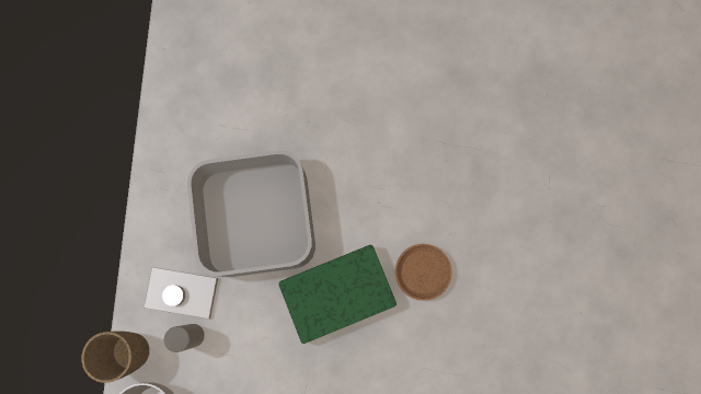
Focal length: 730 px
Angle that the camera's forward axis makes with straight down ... 8°
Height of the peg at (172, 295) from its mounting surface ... 1.2 cm
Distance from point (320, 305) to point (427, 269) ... 12.6 cm
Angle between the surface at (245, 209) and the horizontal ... 0°
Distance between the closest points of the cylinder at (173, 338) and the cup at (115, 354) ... 3.2 cm
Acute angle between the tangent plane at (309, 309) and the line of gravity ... 90°
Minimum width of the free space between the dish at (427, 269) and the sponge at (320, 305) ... 0.9 cm
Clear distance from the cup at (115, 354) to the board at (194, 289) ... 2.8 cm
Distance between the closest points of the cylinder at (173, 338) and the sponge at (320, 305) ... 9.8 cm
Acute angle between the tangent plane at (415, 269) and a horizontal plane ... 0°
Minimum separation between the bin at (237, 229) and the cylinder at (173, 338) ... 5.9 cm
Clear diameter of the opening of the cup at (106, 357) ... 4.5 cm
